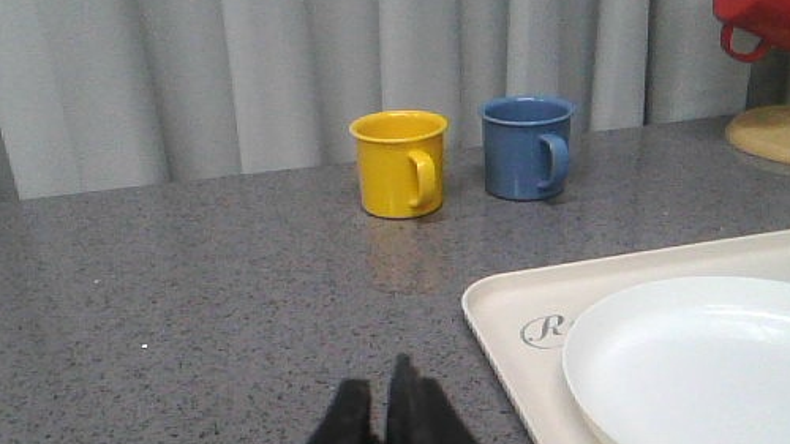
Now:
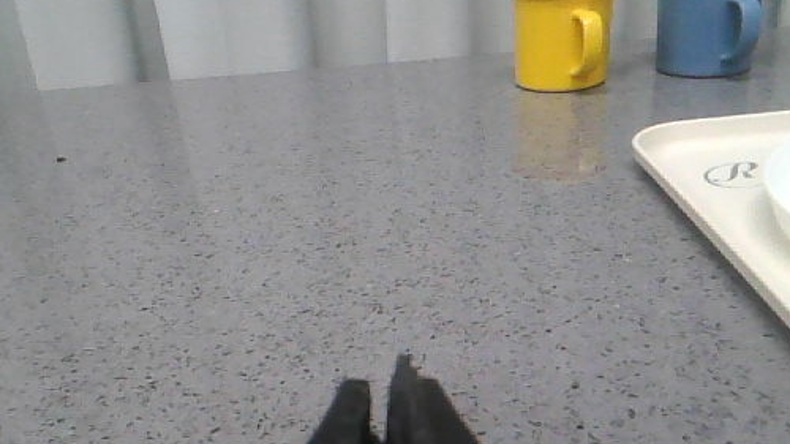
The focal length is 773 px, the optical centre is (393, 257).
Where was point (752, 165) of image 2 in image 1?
[560, 319]
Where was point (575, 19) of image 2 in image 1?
[411, 161]
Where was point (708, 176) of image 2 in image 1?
[524, 333]
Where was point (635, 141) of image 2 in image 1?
[463, 300]
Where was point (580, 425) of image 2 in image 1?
out of view
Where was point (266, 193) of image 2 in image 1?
[129, 365]
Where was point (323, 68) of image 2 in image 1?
[177, 180]
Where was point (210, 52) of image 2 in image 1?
[61, 171]
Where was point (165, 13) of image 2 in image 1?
[10, 136]
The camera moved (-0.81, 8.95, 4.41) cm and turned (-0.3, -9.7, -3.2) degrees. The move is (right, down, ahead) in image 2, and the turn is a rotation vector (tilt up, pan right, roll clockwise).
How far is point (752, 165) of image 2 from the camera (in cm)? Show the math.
Match in image 1: (560, 319)
Lens distortion: small
Corrected for the turn = (560, 319) rotated by (0.3, 9.7, 3.2) degrees = (700, 332)
Parallax in y = 332 - 165 = 167 px
Pixels from centre = 332 - 257 = 75 px
Depth = (focal length · move down - pixels from centre · move ahead) / parallax = (773 · 8.95 - 75 · 4.41) / 167 = (6918.35 - 330.75) / 167 = 6587.6 / 167 = 39.4 cm
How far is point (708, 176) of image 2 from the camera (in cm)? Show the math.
Match in image 1: (524, 333)
Lens distortion: small
Corrected for the turn = (524, 333) rotated by (0.3, 9.7, 3.2) degrees = (659, 343)
Parallax in y = 343 - 176 = 167 px
Pixels from centre = 343 - 257 = 86 px
Depth = (focal length · move down - pixels from centre · move ahead) / parallax = (773 · 8.95 - 86 · 4.41) / 167 = (6918.35 - 379.26) / 167 = 6539.09 / 167 = 39.2 cm
